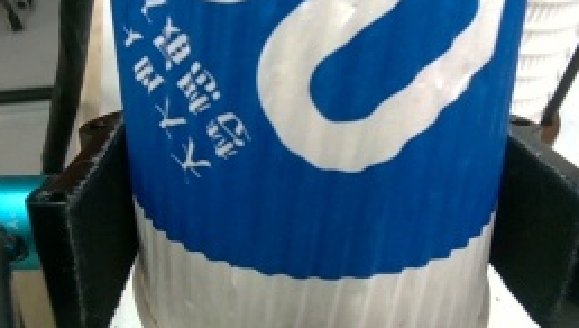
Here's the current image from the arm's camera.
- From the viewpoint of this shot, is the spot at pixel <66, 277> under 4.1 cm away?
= No
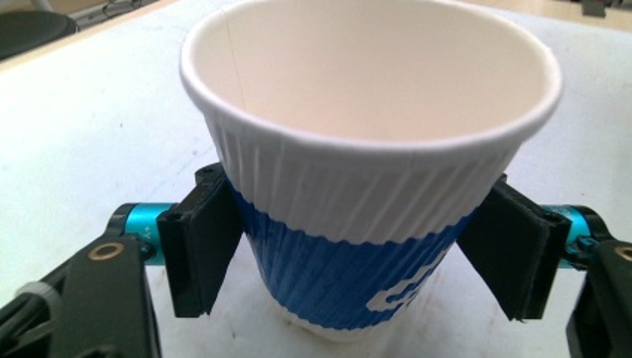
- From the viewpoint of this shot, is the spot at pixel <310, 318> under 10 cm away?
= Yes
